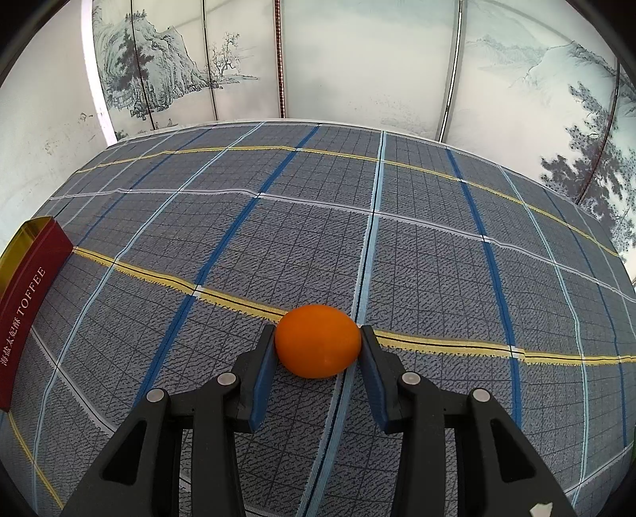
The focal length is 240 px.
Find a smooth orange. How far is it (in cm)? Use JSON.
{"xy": [317, 340], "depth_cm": 9.8}
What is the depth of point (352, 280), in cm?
15.1
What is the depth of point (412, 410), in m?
0.062
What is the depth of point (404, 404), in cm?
6.8
